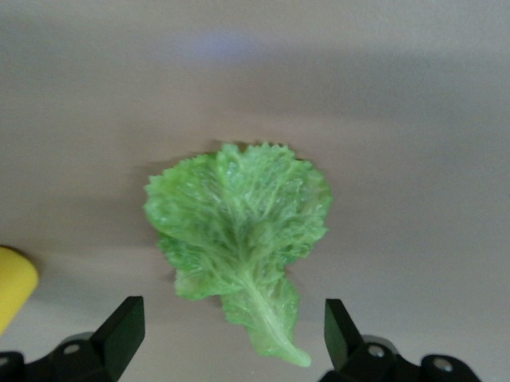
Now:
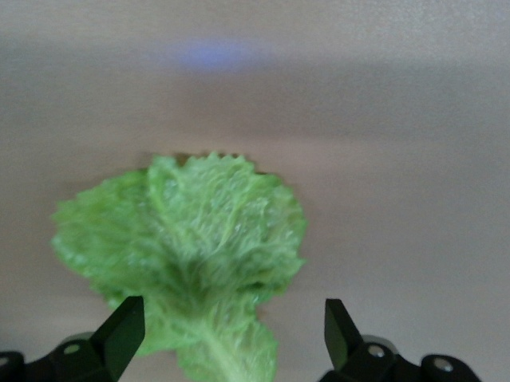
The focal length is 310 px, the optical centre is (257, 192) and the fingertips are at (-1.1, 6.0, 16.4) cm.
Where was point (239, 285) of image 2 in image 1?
[278, 245]
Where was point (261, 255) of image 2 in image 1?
[296, 223]
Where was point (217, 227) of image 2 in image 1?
[262, 200]
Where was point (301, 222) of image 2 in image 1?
[328, 198]
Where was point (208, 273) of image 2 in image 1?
[256, 235]
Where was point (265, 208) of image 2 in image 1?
[300, 187]
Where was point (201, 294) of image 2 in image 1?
[247, 252]
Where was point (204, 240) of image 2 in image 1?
[253, 210]
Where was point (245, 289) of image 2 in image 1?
[279, 250]
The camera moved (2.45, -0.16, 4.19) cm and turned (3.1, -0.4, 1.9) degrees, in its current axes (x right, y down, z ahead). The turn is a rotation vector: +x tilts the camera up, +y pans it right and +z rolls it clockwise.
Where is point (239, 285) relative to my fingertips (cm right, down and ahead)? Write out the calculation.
In image 1: (278, 245)
Lens distortion: small
Without the rotation = (278, 245) rotated by (-3.1, 0.4, -1.9) degrees = (282, 262)
Shift in x = 282 − 239 = 43 px
Pixels from centre = 282 − 257 = 25 px
Depth = (focal length × move right − pixels from centre × move ahead) ÷ shift = (310 × 2.45 − 25 × 4.19) ÷ 43 = (759.5 − 104.75) ÷ 43 = 654.75 ÷ 43 = 15.2 cm
Right of the camera = (x − centre x) × depth ÷ focal length = (239 − 257) × 15.2 ÷ 310 = -0.9 cm
Down from the camera = (y − centre y) × depth ÷ focal length = (285 − 192) × 15.2 ÷ 310 = 4.6 cm
Offset = (right, down, depth) − fingertips = (-0.9, 4.6, 15.2) − (-1.1, 6.0, 16.4) = (0.2, -1.4, -1.2) cm
Between the fingers? maybe
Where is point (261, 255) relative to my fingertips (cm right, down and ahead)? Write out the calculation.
In image 1: (296, 223)
Lens distortion: small
Without the rotation = (296, 223) rotated by (-3.1, 0.4, -1.9) degrees = (300, 239)
Shift in x = 300 − 261 = 39 px
Pixels from centre = 300 − 257 = 43 px
Depth = (focal length × move right − pixels from centre × move ahead) ÷ shift = (310 × 2.45 − 43 × 4.19) ÷ 39 = (759.5 − 180.17) ÷ 39 = 579.33 ÷ 39 = 14.9 cm
Right of the camera = (x − centre x) × depth ÷ focal length = (261 − 257) × 14.9 ÷ 310 = 0.2 cm
Down from the camera = (y − centre y) × depth ÷ focal length = (255 − 192) × 14.9 ÷ 310 = 3.0 cm
Offset = (right, down, depth) − fingertips = (0.2, 3.0, 14.9) − (-1.1, 6.0, 16.4) = (1.3, -3.0, -1.5) cm
Between the fingers? no
